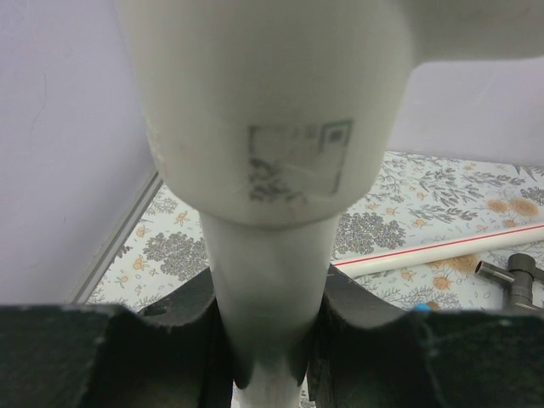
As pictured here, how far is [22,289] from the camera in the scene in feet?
1.306

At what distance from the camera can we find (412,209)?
0.525 meters

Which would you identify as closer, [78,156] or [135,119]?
[78,156]

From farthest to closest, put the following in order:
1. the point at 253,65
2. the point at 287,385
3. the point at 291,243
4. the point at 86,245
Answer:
the point at 86,245, the point at 287,385, the point at 291,243, the point at 253,65

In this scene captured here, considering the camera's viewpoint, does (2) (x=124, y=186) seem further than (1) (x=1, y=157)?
Yes

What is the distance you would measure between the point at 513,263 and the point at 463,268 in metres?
0.059

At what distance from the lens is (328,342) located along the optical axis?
2.60 inches

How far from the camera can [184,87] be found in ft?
0.154

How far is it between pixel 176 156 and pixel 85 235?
1.709 feet

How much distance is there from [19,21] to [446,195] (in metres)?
0.615

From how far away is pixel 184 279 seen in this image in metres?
0.438

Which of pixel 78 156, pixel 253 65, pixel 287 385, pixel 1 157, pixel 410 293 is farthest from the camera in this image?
pixel 78 156

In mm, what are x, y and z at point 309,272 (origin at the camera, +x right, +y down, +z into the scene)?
(7, 14, 71)

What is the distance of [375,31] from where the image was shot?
44mm

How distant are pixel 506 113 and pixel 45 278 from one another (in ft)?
2.424

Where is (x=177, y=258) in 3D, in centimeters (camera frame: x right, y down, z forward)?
(-13.8, 7.5, 46.0)

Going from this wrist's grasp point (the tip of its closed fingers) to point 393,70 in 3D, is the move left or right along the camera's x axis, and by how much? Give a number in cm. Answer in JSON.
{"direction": "right", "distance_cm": 1.9}

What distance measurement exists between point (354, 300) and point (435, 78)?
0.558 metres

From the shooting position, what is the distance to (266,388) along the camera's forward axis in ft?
0.322

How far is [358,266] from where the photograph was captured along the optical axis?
0.446 metres

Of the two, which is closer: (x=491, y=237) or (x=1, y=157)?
(x=1, y=157)

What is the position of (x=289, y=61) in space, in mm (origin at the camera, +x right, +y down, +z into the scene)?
(2, -18, 43)

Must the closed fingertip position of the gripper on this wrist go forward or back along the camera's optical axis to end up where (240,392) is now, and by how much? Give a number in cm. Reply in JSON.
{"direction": "back", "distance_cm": 4.5}

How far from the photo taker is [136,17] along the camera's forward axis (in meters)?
0.045

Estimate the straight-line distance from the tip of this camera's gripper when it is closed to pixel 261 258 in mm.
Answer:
85

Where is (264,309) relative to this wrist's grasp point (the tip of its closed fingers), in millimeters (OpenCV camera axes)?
(-1, 4, -74)

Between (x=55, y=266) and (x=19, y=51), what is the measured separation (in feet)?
0.872
